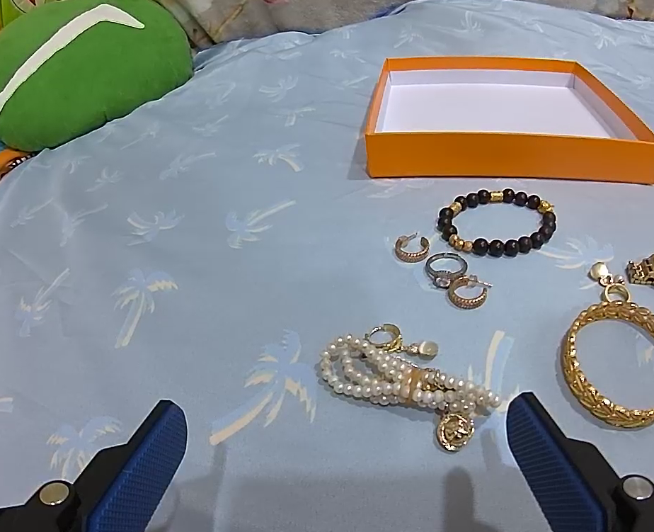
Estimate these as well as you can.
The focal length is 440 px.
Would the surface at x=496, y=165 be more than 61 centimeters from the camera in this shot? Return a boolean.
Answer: False
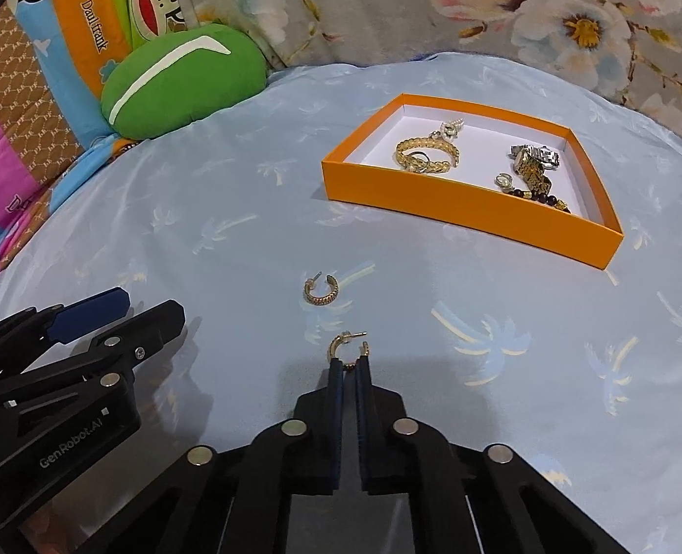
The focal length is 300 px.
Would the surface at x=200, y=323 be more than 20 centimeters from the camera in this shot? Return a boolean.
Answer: False
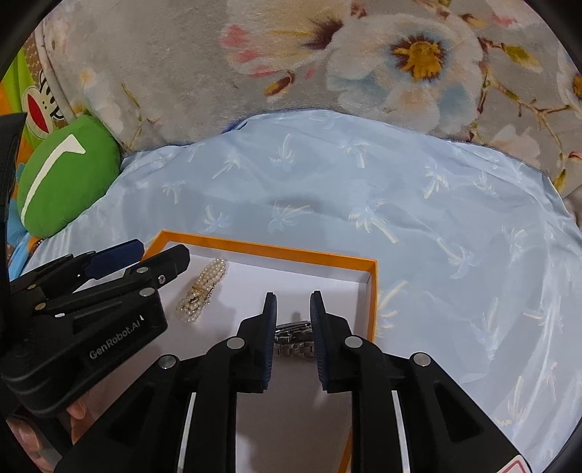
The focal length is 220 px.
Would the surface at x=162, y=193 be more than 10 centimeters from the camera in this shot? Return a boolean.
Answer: True
